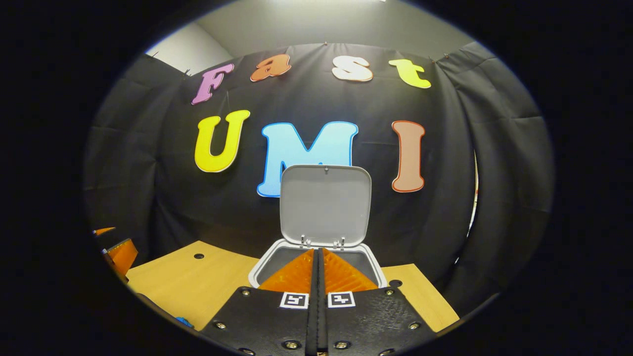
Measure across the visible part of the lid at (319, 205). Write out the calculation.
Real span ≈ 18.2 cm
Edges: (280, 203), (369, 208)
Apparent span = √((369 − 280)² + (208 − 203)²) = 89 px
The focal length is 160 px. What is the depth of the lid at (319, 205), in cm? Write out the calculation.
Distance = focal length × real span ÷ apparent span = 160 × 18.2 ÷ 89 = 32.7 cm
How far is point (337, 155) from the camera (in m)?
0.496
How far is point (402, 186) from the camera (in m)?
0.510
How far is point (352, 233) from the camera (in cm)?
32.0
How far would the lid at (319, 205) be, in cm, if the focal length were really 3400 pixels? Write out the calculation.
Distance = focal length × real span ÷ apparent span = 3400 × 18.2 ÷ 89 = 695.3 cm
